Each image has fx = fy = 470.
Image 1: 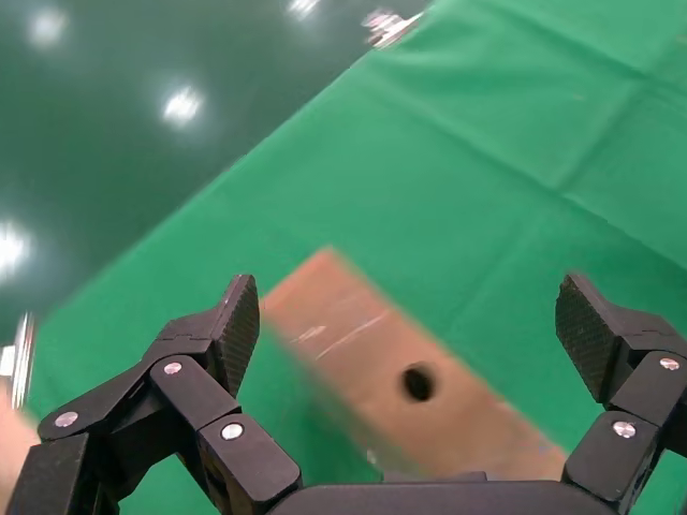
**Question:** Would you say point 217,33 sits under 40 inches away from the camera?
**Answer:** yes

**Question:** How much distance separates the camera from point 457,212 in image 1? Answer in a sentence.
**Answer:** Point 457,212 in image 1 has a depth from the camera of 22.8 inches.

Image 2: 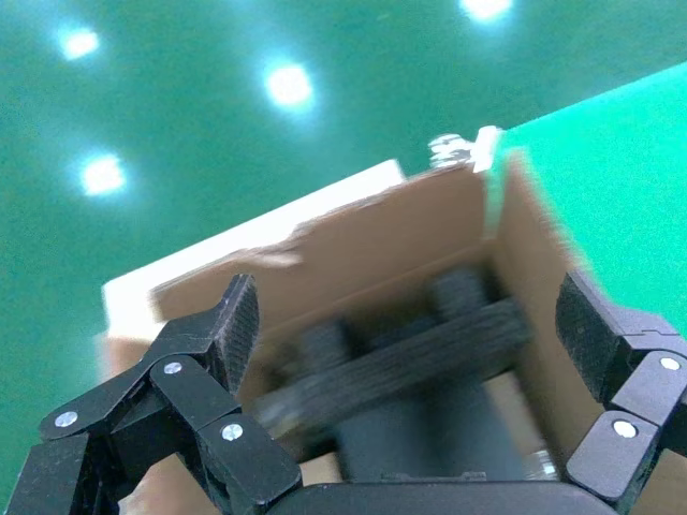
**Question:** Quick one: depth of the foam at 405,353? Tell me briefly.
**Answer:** The depth at the foam at 405,353 is 16.0 inches.

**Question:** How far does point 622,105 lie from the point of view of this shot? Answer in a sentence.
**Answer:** In this image, the depth of point 622,105 is roughly 20.0 inches.

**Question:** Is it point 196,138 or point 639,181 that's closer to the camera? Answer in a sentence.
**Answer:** Of point 196,138 and point 639,181, the camera is closer to point 639,181.

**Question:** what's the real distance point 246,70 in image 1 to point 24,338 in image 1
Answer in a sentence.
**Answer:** The real-world distance between point 246,70 in image 1 and point 24,338 in image 1 is approximately 17.3 inches.

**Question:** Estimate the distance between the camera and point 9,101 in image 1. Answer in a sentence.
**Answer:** Judging by eye, point 9,101 in image 1 is 25.4 inches from the camera.

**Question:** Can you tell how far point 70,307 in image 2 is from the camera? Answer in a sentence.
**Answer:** Point 70,307 in image 2 lies at roughly 23.6 inches from the camera.

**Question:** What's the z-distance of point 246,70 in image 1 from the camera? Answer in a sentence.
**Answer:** The estimated depth of point 246,70 in image 1 from the camera is 26.9 inches.

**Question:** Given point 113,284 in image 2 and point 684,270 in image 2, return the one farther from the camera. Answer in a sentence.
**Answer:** Looking at point 113,284 in image 2 and point 684,270 in image 2, the one further back is point 113,284 in image 2.

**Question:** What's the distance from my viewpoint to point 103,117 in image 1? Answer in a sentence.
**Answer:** Point 103,117 in image 1 lies at roughly 25.2 inches from the camera.

